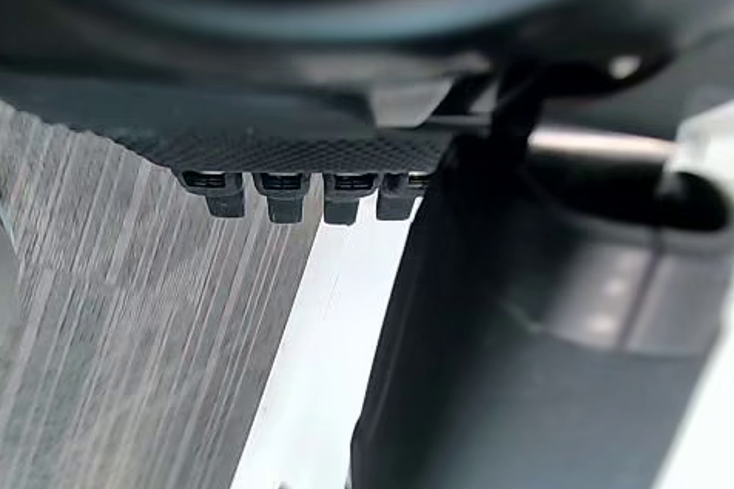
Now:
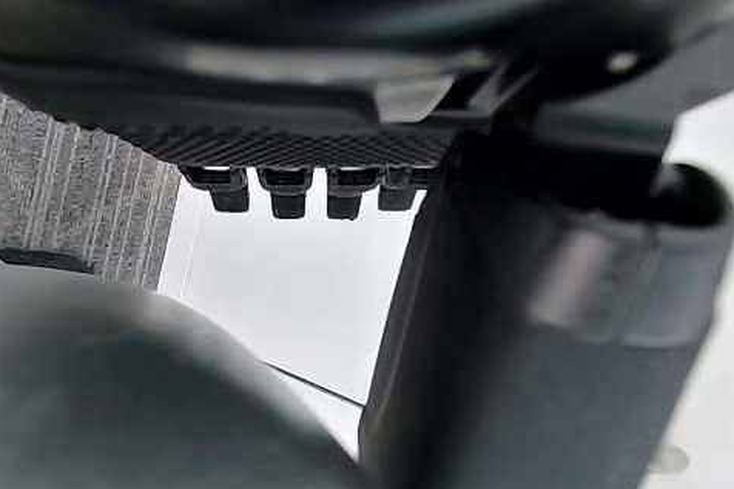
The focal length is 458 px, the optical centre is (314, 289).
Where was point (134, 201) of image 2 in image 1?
hidden
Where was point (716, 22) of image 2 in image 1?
on the gripper
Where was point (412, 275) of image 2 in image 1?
on the gripper
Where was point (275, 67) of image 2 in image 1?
moved
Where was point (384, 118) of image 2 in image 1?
on the gripper
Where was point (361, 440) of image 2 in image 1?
on the gripper
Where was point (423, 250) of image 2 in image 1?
on the gripper
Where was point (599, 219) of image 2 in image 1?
on the gripper
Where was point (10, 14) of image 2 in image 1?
on the gripper
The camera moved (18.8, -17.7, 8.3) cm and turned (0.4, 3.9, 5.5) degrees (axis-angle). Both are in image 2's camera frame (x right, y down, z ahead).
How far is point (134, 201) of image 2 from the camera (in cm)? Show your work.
Same point in image 1: hidden, so can't triangulate
Depth by eye ≈ 66.1 cm
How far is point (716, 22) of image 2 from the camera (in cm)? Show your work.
Same point in image 1: it moves with the camera, so can't triangulate
Depth by eye ≈ 4.7 cm
